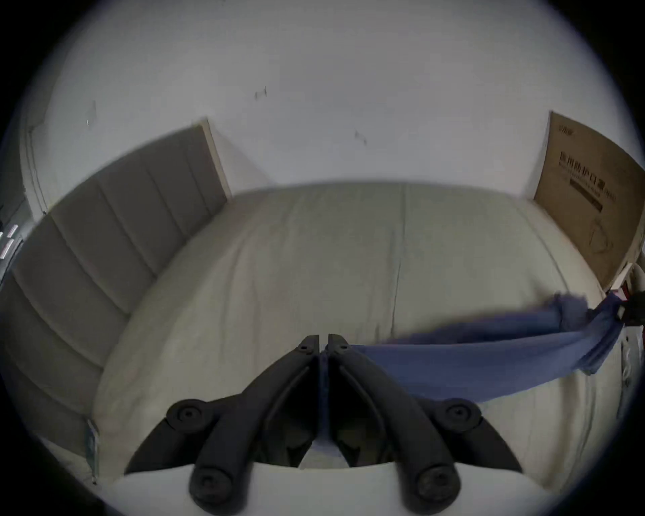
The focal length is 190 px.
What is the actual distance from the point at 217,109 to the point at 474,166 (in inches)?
39.60

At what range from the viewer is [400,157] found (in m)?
0.580

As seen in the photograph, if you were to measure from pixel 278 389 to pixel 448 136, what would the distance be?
2.569ft

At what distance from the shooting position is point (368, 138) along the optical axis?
0.556m

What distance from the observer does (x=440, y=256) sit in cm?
32.1

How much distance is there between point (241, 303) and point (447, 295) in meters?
0.340

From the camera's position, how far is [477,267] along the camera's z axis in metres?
0.288

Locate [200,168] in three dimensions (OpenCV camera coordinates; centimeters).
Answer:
(-44.7, -33.1, 55.5)

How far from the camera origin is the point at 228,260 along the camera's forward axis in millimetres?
390

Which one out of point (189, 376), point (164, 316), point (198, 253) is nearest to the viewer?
point (189, 376)

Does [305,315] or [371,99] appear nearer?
[305,315]

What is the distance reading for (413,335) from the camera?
8.84 inches

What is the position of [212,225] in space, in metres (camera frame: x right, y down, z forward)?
(-0.348, -0.104, 0.534)

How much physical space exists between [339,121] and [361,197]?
0.930 ft

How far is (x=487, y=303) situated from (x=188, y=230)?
0.790 meters

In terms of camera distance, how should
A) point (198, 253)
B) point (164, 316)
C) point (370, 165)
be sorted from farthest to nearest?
point (370, 165)
point (198, 253)
point (164, 316)

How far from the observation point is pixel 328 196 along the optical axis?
557 mm

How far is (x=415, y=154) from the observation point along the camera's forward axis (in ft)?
1.834

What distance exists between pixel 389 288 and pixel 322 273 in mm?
116

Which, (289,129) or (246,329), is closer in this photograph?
(246,329)

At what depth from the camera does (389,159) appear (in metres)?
0.592

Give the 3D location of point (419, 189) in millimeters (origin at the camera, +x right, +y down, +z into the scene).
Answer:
(311, -224, 543)

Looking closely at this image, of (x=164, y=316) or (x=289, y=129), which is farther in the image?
(x=289, y=129)
